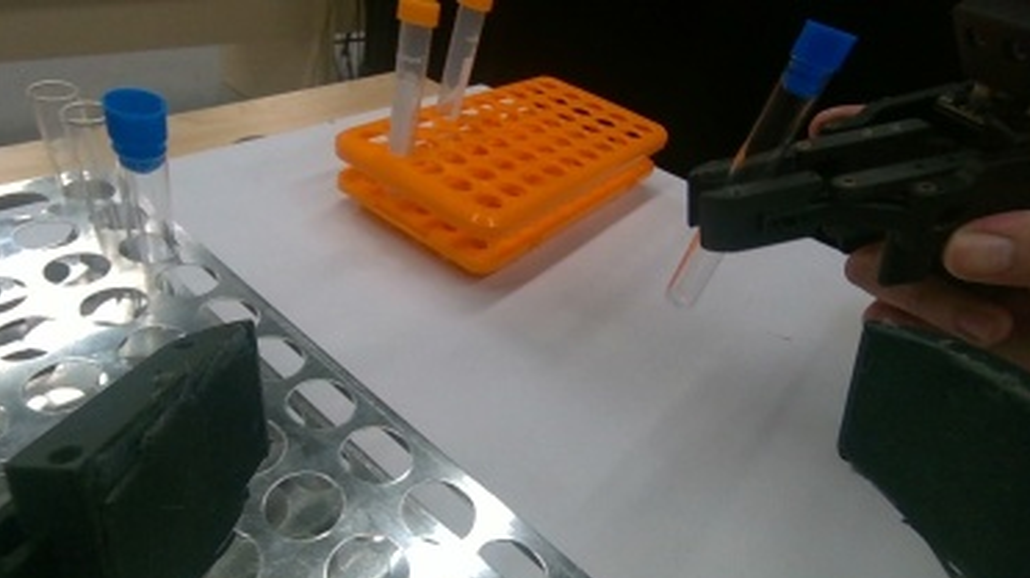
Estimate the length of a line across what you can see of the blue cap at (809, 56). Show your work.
True span: about 1.6 cm
Opposite edges: (792, 48), (837, 71)
Apparent span = sqrt((837 - 792)^2 + (71 - 48)^2) = 51 px
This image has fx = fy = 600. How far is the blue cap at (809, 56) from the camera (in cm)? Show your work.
Distance from the camera = focal length * true span / apparent span = 600 * 1.6 / 51 = 18.8 cm
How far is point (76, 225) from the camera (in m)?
0.21
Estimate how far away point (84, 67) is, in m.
1.82
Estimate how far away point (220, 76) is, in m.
2.13
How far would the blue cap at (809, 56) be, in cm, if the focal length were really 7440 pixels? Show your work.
Distance from the camera = focal length * true span / apparent span = 7440 * 1.6 / 51 = 233.4 cm
